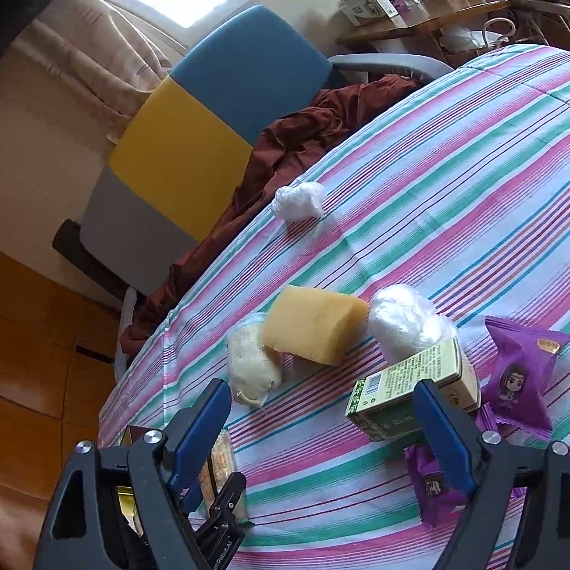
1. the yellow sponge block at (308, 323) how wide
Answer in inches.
I'd estimate 2.1 in.
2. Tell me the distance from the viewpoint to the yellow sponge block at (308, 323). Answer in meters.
Estimated at 0.198 m.
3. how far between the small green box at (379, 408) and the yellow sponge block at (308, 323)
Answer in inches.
3.4 in
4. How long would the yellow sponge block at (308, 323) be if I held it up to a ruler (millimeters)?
Estimated 76 mm.
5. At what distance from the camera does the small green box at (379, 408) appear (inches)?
Roughly 5.3 in.
